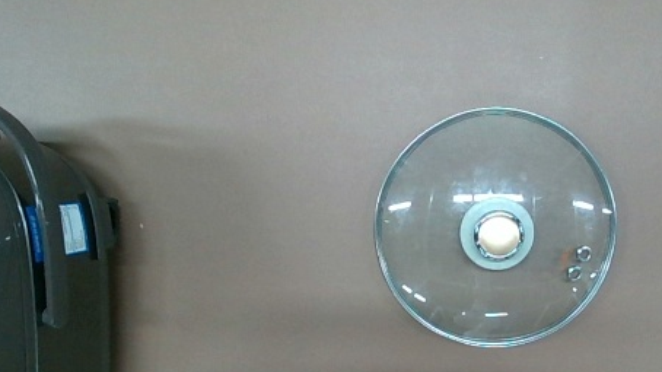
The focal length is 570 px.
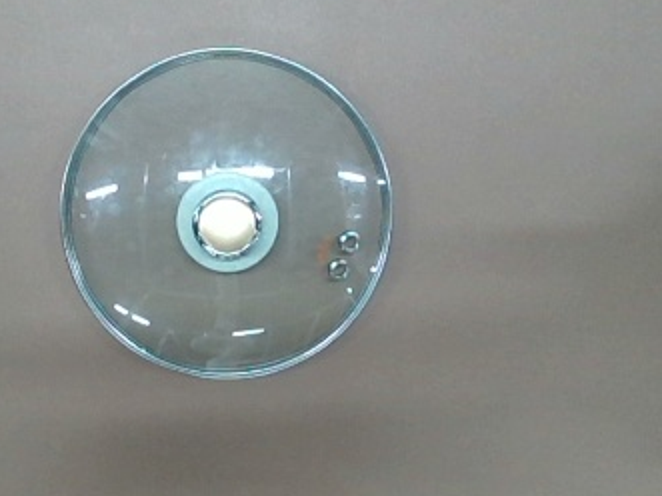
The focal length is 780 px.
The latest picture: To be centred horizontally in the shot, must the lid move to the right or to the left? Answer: Right
